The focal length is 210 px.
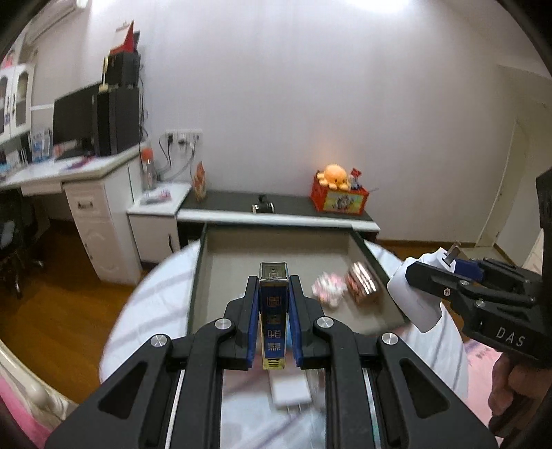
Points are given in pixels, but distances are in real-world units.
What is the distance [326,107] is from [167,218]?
1129 millimetres

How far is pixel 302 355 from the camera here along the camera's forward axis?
0.063 metres

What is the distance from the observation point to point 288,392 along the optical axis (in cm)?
17.3

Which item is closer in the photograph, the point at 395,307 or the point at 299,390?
the point at 299,390

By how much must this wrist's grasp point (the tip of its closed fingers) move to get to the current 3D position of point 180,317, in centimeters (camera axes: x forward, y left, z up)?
(12.0, 12.2, -8.7)

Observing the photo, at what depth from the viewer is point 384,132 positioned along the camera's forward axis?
123.9cm

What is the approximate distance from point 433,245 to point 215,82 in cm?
256.5

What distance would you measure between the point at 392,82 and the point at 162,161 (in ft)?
5.427

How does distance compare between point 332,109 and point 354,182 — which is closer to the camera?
point 332,109

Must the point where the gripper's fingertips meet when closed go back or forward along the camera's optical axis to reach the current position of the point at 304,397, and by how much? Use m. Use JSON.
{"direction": "forward", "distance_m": 0.038}

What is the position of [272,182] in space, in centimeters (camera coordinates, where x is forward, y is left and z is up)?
(137.5, -0.9, 29.9)

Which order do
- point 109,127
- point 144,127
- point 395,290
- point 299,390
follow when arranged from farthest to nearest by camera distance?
point 144,127 → point 109,127 → point 299,390 → point 395,290

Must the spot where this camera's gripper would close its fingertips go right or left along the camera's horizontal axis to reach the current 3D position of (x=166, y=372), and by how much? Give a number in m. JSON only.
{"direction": "left", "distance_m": 0.036}

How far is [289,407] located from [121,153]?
1.231 meters

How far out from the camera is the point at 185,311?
261 millimetres

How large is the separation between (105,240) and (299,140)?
1275 mm

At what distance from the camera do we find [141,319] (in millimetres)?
231

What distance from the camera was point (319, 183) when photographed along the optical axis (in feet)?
4.032

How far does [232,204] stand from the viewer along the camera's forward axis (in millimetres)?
1207

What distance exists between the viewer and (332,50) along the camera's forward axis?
927mm

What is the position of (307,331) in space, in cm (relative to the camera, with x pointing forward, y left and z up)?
(7.4, -1.4, -3.9)

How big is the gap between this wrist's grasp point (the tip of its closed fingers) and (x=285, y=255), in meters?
0.263

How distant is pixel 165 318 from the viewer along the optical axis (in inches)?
9.57

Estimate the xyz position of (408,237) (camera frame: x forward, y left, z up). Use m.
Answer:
(1.776, -1.357, -0.095)

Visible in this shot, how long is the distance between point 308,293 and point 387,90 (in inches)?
58.33

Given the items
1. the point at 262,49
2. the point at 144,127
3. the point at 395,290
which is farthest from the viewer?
the point at 144,127
